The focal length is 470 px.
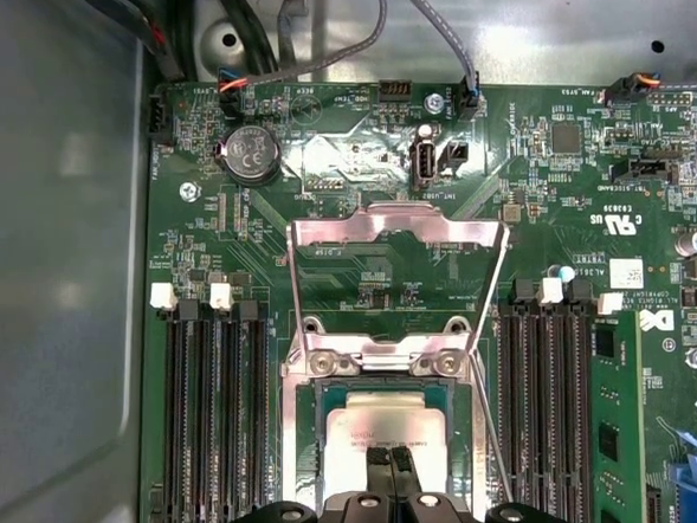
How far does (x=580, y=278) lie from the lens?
17.8 centimetres

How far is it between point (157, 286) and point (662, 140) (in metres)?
0.199

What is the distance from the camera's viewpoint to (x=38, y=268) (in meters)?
0.123

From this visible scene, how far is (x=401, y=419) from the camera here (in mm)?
166

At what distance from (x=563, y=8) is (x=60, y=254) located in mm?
217

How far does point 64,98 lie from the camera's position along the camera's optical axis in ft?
0.442

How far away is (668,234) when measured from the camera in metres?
0.180

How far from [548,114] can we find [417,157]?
2.35 inches

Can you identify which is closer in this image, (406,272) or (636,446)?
(636,446)

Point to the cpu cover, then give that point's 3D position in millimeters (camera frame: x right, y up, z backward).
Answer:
(395, 225), at (13, 10, -126)

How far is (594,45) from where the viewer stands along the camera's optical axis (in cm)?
20.1

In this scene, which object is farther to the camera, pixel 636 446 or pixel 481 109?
pixel 481 109

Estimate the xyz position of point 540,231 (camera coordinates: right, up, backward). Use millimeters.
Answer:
(74, 12, -180)

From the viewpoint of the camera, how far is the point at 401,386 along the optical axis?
16.9 centimetres

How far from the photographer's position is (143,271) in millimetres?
178

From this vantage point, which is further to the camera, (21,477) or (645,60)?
(645,60)

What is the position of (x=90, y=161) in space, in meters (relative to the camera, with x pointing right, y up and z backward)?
(-0.081, 0.031, -0.148)

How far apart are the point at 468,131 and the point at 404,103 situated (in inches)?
1.08
